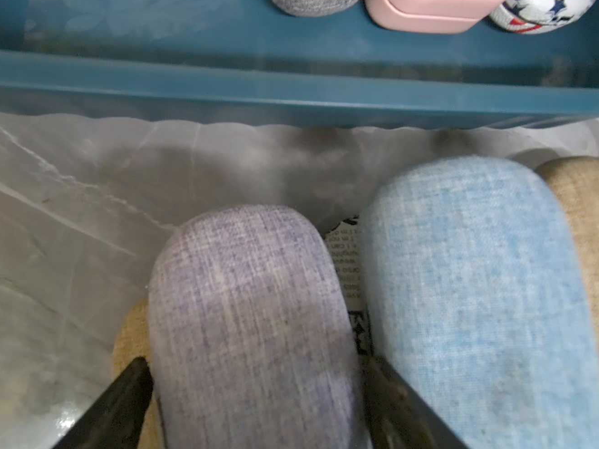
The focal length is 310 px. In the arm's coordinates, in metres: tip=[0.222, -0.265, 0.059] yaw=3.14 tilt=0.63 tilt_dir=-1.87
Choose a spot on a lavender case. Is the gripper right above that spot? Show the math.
Lavender case: pixel (247, 311)
Spot straight below the gripper: (256, 376)
Error right in the image ~ -0.007 m
Error up in the image ~ 0.022 m
Image right, in the arm's axes = (cos(yaw), sin(yaw)) = (cos(3.14), sin(3.14)) = (-1.000, 0.002)
Image up, in the arm's axes = (-sin(yaw), cos(yaw)) = (-0.002, -1.000)
Move = error right * image right + error up * image up = -0.007 * (-1.000, 0.002) + 0.022 * (-0.002, -1.000) = (0.007, -0.022) m
Goal = tip + move = (0.222, -0.265) + (0.007, -0.022) = (0.229, -0.287) m
Length of the move = sqrt(0.007**2 + (-0.022)**2) = 0.023 m
Lined up (within 0.02 m)? 0.023 >= 0.02, so no
